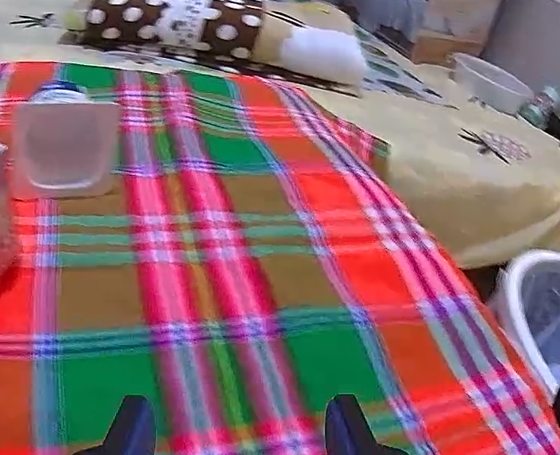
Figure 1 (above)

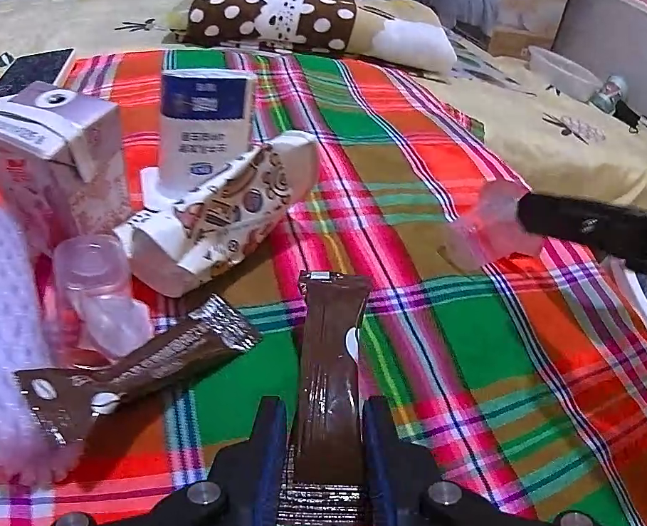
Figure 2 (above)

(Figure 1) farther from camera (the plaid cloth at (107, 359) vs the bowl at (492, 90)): bowl
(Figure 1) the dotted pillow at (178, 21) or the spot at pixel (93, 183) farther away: dotted pillow at (178, 21)
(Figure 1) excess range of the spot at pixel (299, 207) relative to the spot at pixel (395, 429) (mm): 119
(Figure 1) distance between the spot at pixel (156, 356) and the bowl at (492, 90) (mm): 1161
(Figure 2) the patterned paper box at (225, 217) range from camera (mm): 169
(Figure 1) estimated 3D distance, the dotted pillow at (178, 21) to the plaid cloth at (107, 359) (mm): 656
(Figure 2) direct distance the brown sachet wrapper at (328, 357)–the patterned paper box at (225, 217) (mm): 74
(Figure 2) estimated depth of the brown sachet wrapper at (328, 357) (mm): 126
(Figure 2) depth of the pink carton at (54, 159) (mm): 121
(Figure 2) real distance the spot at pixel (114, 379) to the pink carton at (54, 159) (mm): 74
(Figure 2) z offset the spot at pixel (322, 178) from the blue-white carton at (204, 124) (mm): 71
